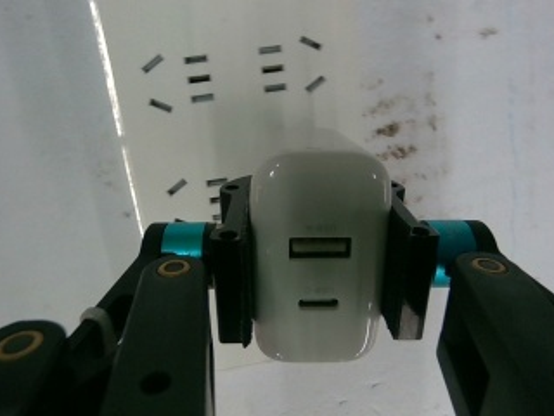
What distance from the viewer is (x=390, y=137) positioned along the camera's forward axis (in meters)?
0.169

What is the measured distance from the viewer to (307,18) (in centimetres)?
12.7

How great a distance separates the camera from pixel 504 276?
2.77 inches

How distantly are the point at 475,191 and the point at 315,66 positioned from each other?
103 millimetres

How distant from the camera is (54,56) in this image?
144 mm

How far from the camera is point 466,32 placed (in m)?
0.164

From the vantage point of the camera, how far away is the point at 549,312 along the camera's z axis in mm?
61

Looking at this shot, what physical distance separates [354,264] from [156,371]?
53 mm

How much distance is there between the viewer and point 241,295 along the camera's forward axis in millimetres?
83

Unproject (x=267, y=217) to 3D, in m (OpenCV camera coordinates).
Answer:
(-0.002, 0.002, 0.087)

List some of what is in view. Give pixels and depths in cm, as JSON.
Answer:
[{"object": "white charger", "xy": [319, 252], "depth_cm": 8.9}]

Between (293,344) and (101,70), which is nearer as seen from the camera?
(293,344)

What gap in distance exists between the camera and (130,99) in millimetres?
125

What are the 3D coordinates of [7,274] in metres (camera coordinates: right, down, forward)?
(-0.116, 0.029, 0.159)

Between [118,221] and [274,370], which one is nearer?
[118,221]

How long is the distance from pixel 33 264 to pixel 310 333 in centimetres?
13.0

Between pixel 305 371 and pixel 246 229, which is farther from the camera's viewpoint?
pixel 305 371

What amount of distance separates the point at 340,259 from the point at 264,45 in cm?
8.0
